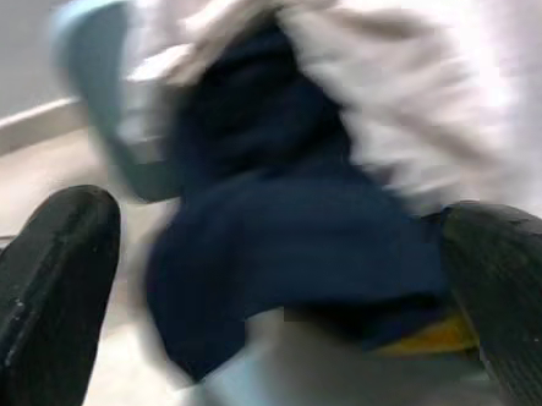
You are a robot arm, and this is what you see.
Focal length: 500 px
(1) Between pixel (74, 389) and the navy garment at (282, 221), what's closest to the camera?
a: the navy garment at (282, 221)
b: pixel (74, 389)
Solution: b
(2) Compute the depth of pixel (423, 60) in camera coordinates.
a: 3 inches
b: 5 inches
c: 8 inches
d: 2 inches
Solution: c
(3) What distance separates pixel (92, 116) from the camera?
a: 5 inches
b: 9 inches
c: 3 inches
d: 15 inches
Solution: d
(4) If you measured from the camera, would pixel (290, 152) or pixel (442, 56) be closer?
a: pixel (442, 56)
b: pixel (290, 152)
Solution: a
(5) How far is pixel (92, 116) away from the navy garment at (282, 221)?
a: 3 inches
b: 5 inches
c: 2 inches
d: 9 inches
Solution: d
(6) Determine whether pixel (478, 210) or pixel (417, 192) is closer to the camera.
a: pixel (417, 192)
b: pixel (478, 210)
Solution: b
